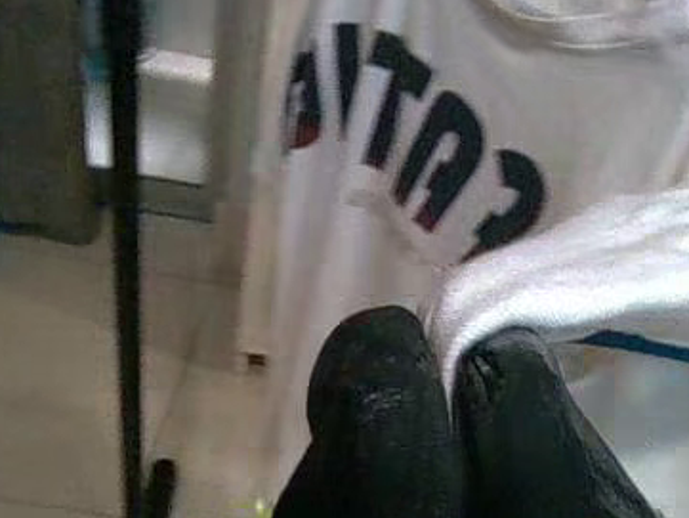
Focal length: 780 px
**Question:** Range to the spot at (640,161)?
**Answer:** 464 mm

**Question:** Range to the spot at (466,419)?
**Answer:** 74 mm

**Question:** Range to the spot at (346,216)?
**Answer:** 677 mm

**Question:** Range to the spot at (680,228)?
**Answer:** 104 mm

